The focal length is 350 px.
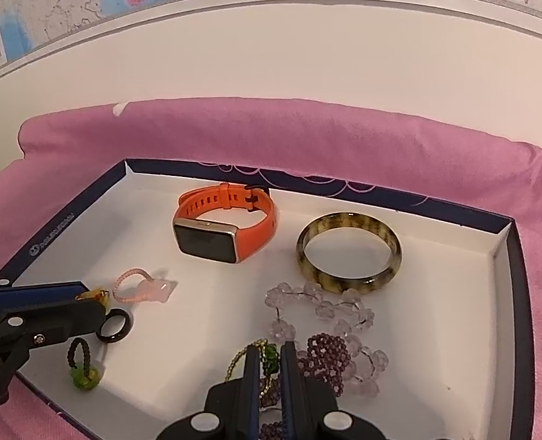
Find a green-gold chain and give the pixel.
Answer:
(270, 358)

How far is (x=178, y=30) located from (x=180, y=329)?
29.1 centimetres

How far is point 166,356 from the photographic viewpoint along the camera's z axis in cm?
15.9

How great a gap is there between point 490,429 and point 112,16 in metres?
0.479

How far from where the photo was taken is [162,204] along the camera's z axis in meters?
0.264

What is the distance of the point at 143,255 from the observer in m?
0.220

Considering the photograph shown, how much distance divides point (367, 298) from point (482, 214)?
88 millimetres

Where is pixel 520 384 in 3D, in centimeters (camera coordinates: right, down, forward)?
(10.5, 6.3, 10.4)

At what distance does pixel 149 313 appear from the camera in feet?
0.597

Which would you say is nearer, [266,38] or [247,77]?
[266,38]

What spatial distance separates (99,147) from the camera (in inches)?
15.91

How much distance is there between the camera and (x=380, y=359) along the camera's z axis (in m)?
0.141

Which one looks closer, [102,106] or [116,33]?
[116,33]

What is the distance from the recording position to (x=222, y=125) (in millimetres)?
329

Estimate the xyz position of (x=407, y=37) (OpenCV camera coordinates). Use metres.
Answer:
(0.105, -0.147, 0.231)

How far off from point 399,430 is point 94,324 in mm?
150

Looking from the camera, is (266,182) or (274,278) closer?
(274,278)

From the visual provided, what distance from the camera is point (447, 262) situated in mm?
188
